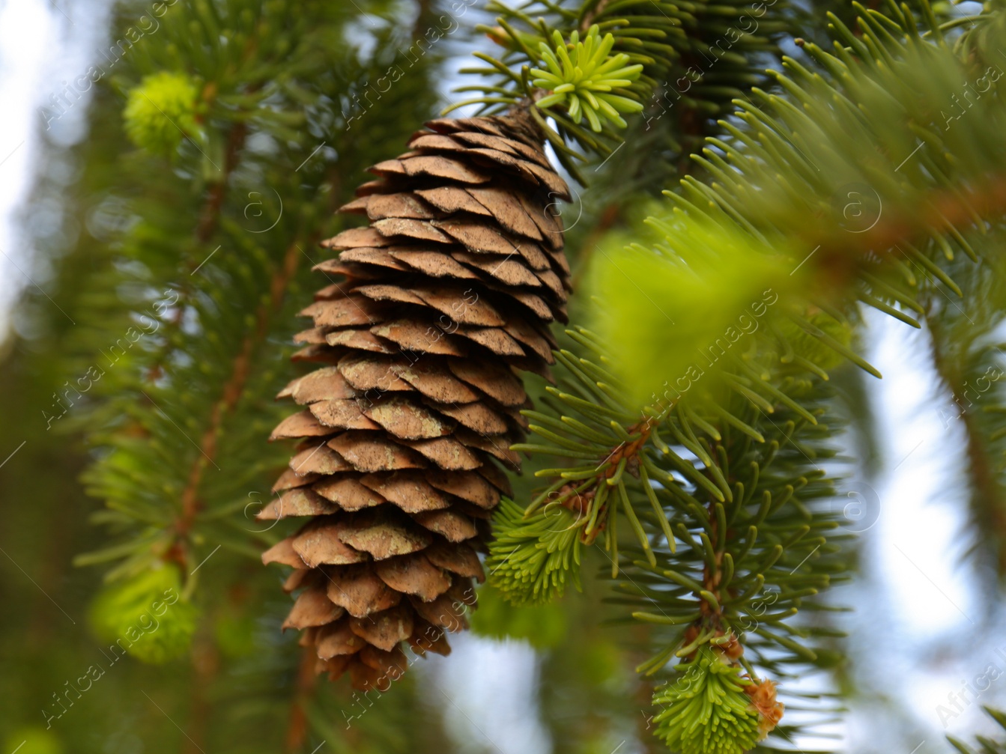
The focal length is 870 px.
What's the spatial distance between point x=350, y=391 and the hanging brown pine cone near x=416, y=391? 1.3 cm
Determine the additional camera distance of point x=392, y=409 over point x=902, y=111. 4.4 cm
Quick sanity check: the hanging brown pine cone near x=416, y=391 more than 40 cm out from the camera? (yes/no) no
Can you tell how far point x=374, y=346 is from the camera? 16.8 cm
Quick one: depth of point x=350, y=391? 17.1 cm
